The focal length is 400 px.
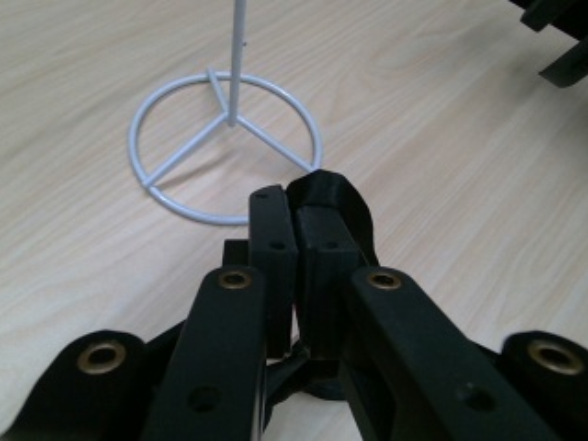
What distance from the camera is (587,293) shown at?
285 mm

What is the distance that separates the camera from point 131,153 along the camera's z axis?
26.3cm

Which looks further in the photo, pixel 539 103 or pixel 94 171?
pixel 539 103

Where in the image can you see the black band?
[339, 201]

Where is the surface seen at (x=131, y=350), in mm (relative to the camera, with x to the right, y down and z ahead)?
(-26, 20, 61)

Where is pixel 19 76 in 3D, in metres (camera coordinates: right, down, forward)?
(-0.208, -0.109, 0.282)

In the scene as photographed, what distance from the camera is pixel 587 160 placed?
35.3 centimetres

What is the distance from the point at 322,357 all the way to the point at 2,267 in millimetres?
213

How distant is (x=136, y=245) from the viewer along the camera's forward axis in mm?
236

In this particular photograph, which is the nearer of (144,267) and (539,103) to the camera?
(144,267)

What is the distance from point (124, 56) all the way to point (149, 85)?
39 millimetres

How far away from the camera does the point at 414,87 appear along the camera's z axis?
1.180 ft

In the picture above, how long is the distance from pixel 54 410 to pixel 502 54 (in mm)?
470

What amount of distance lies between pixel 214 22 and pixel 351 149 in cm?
17.6

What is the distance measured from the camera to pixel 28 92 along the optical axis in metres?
0.277

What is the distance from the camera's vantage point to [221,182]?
271 mm

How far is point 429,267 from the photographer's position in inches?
10.63
